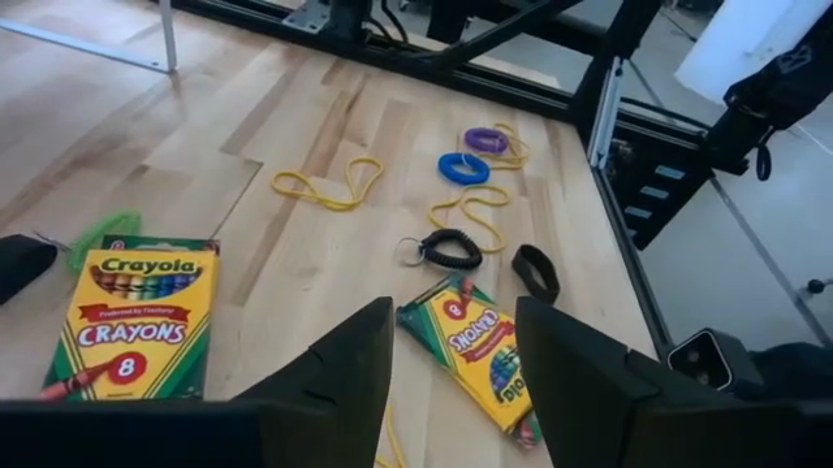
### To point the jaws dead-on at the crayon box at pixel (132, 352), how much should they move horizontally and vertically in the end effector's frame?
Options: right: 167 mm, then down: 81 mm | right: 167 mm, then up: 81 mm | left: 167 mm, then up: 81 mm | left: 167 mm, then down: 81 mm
left: 167 mm, then down: 81 mm

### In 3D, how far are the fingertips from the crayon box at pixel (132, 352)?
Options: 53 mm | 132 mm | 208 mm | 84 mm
208 mm

